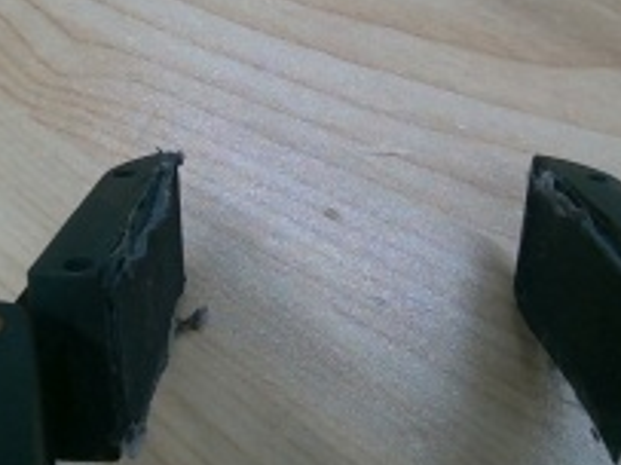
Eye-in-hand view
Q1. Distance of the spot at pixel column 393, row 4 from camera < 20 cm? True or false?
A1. True

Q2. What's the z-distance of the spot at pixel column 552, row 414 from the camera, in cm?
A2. 10.0

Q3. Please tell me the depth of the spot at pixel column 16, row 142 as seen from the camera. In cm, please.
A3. 11.8

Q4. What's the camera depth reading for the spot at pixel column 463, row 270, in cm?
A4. 11.0

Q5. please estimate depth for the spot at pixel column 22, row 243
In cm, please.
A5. 11.0

